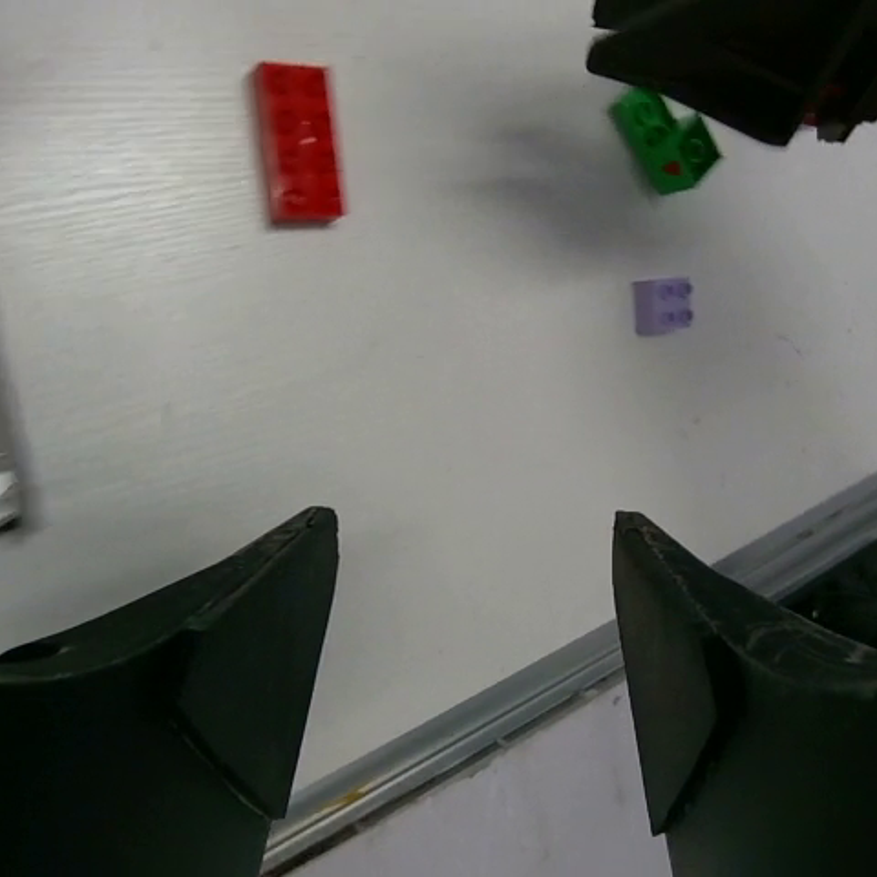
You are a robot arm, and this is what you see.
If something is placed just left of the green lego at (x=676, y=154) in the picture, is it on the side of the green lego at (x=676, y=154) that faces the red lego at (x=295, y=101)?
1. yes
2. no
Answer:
1
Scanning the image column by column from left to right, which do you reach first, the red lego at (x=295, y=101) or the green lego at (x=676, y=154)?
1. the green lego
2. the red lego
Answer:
2
